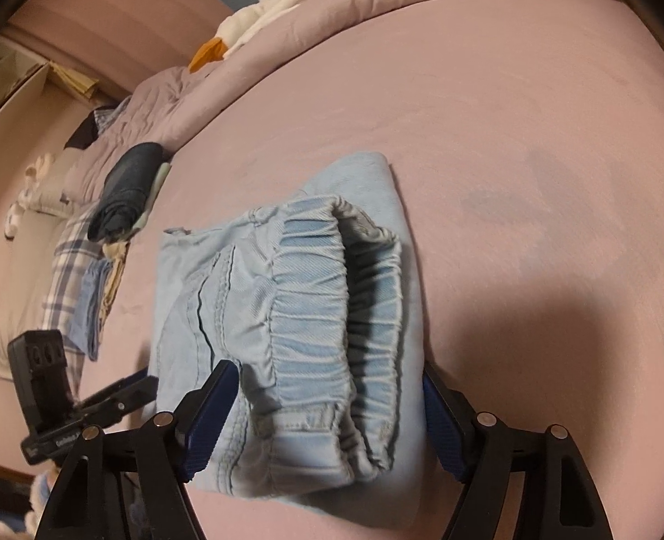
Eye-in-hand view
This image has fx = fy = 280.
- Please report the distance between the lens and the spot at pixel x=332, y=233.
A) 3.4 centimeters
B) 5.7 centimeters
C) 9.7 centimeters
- C
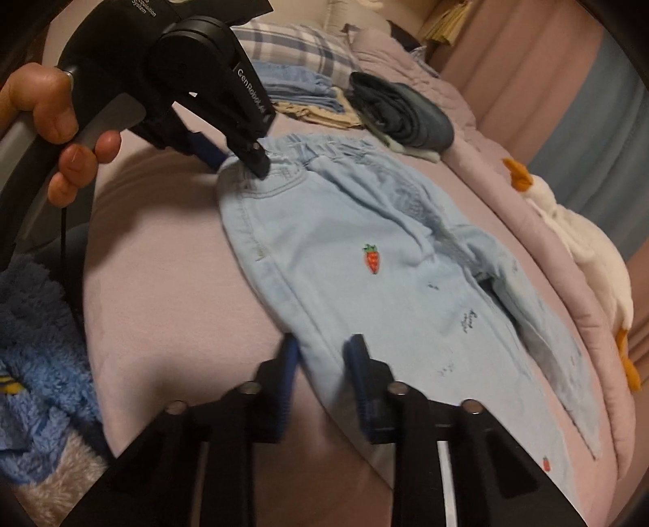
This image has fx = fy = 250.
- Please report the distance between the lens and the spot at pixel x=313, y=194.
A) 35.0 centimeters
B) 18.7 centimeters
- B
